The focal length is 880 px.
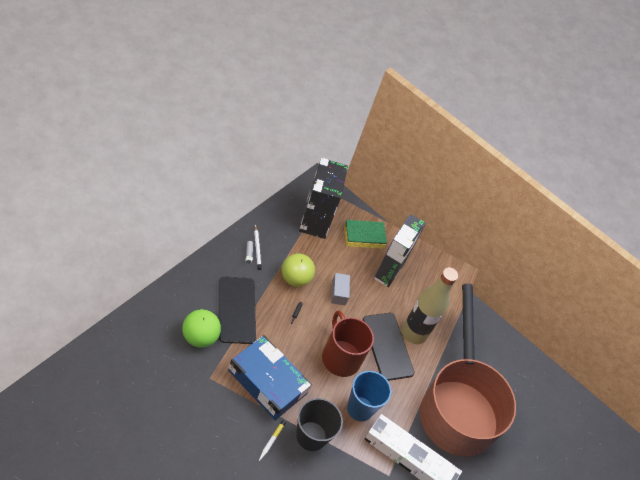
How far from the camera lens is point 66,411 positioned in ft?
5.319

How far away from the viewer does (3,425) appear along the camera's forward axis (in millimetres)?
1581

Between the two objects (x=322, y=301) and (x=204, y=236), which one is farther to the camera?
(x=204, y=236)

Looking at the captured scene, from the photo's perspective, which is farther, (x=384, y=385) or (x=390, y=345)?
(x=390, y=345)

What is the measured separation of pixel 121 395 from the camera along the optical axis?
5.454ft

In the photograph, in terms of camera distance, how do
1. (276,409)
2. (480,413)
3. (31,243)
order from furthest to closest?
(31,243) > (480,413) > (276,409)

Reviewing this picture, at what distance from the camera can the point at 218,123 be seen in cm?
336.5

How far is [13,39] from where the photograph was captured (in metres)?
3.384

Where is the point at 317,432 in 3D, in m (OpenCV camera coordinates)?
(-0.005, 0.374, 1.702)

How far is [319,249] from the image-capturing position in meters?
1.962

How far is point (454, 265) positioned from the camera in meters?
2.020

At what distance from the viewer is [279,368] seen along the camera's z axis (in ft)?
5.626

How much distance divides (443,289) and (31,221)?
5.619ft

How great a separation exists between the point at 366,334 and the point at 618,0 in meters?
3.326

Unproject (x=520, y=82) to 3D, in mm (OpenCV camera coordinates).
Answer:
(891, -700, 3897)

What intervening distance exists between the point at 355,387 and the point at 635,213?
2.254m

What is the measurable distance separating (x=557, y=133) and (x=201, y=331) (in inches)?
97.70
